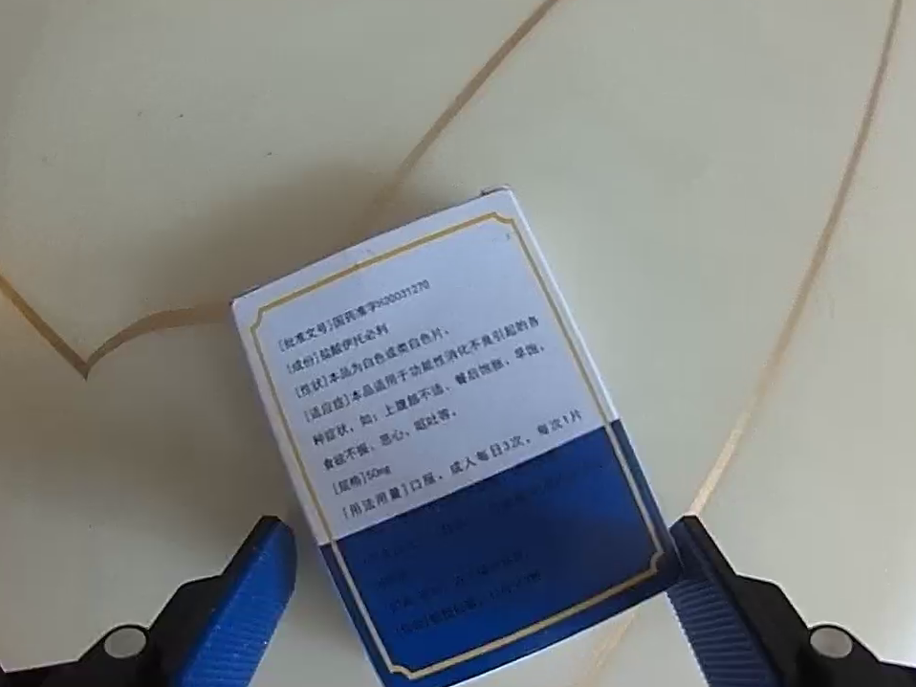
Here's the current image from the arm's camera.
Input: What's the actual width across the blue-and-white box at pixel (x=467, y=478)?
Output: To grasp the blue-and-white box at pixel (x=467, y=478), the gripper must open about 5.5 cm.
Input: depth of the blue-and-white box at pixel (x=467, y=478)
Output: The blue-and-white box at pixel (x=467, y=478) has a depth from the camera of 9.7 cm.
